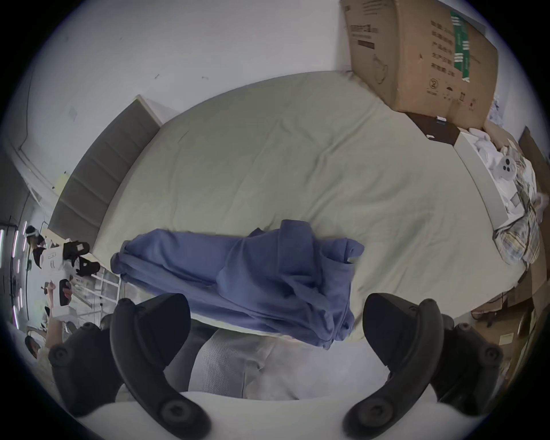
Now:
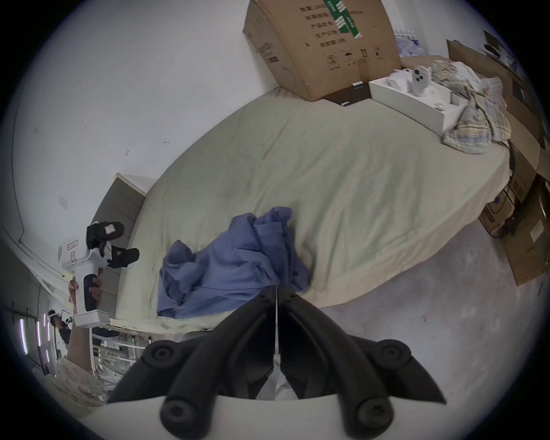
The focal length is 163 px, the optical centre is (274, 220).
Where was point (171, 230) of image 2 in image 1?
[182, 185]
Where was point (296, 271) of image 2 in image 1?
[347, 324]
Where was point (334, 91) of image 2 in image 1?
[418, 113]
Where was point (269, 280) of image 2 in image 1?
[327, 332]
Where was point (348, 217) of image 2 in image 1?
[408, 279]
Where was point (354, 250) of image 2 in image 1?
hidden
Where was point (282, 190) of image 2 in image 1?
[350, 209]
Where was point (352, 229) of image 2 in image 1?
[407, 293]
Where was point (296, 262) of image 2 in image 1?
[349, 311]
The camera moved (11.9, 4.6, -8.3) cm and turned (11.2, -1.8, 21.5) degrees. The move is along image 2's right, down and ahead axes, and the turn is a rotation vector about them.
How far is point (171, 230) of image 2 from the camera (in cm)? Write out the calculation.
Match in image 1: (182, 185)
Lens distortion: too large to triangulate
Depth by eye ~ 52.5 cm
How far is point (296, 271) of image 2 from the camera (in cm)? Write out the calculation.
Match in image 1: (347, 324)
Lens distortion: too large to triangulate
Depth by eye ~ 22.7 cm
